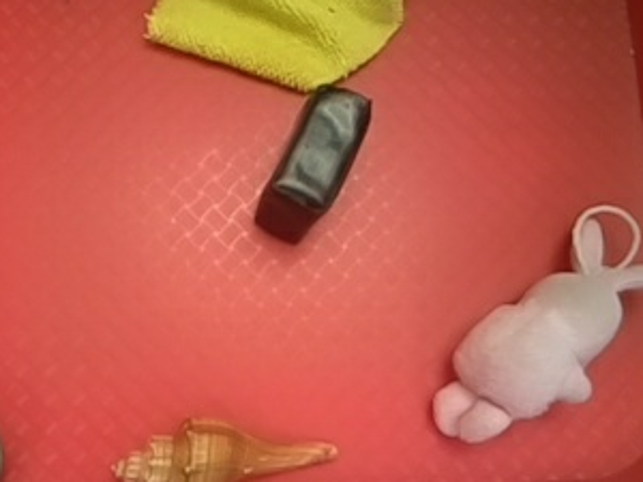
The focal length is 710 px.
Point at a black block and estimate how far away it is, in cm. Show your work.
Position in the image: (318, 163)
Edges: (278, 239), (350, 90)
Size in the image = √((350 - 278)² + (239 - 90)²) = 165 px
True size ≈ 6.3 cm
Distance = focal length · true size / size in the image = 710 · 6.3 / 165 = 27.1 cm
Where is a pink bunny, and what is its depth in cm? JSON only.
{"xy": [545, 341], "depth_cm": 25.5}
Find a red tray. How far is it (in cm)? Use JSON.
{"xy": [1, 232], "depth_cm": 28.8}
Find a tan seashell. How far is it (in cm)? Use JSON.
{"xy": [215, 461], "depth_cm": 25.6}
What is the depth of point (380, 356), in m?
0.288
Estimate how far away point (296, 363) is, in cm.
28.7
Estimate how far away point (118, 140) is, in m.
0.293
